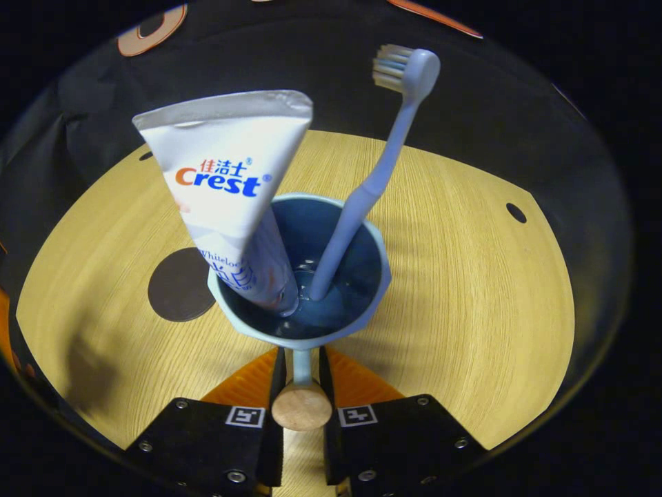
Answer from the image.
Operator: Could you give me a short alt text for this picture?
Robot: Gripper holding a cup with toothpaste and toothbrush
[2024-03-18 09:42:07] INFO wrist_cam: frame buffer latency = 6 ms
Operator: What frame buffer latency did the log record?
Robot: The log recorded a frame buffer latency of 6 ms.
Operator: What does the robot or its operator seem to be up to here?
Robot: Moving or holding a cup of toiletries
Operator: What's the distance to the counter at (462, 290) from the camera position, in m? Digits only.
Robot: 0.227
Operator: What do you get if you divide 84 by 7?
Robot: Dividing 84 by 7 gives 12.
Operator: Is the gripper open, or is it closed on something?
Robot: Closed on a handle
